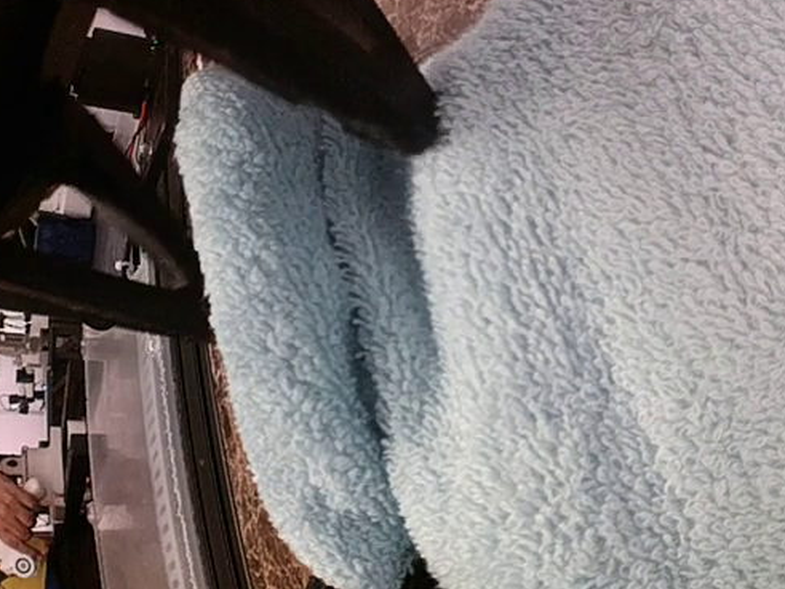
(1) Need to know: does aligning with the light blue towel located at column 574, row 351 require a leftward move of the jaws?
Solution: no
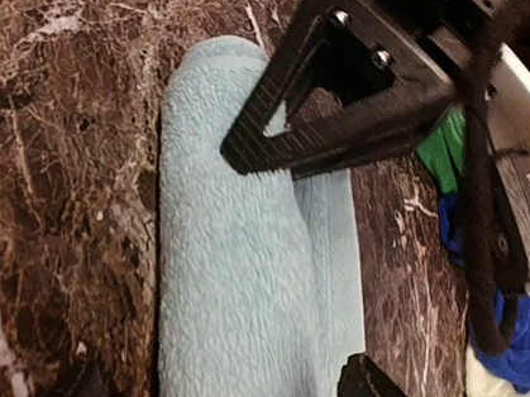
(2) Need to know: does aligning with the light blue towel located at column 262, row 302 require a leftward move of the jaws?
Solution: no
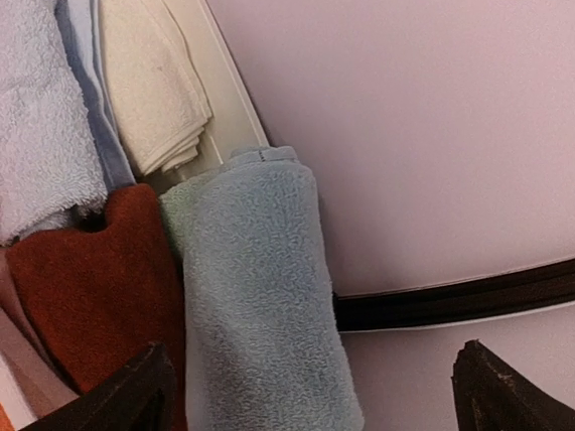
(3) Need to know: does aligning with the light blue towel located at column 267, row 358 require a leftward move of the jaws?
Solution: yes
